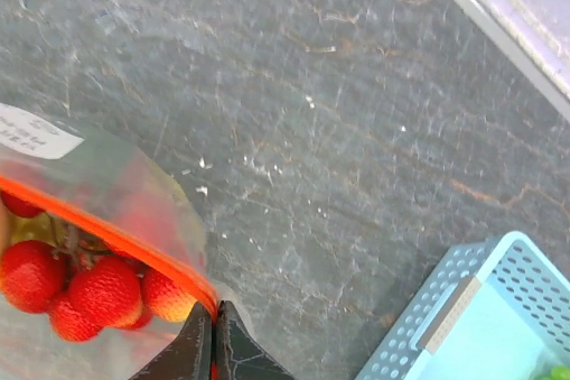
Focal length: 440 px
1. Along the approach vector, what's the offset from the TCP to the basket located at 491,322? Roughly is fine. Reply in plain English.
Approximately 0.16 meters.
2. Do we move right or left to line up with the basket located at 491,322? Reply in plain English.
Right, judging by the image.
